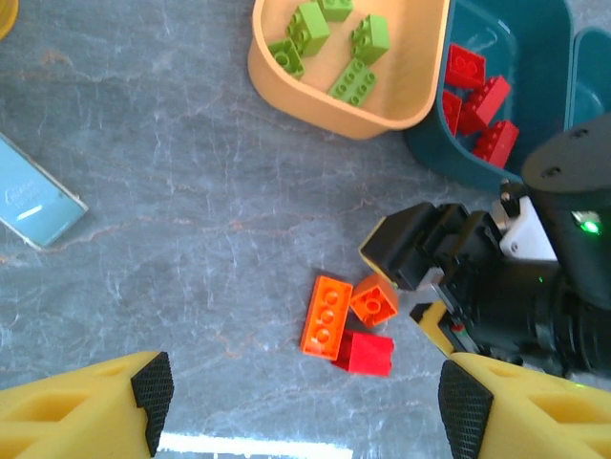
**Question:** Suppose the pale blue card near x=38, y=206 was accidentally set down in the red brick near x=370, y=353's spot. To return it, should it go left or right in this view?
**Answer:** Left

**Question:** To crop away whatever lies beyond the long orange brick near x=326, y=316, on the side opposite the pale blue card near x=38, y=206, which edge of the image would you trim, left or right?
**Answer:** Right

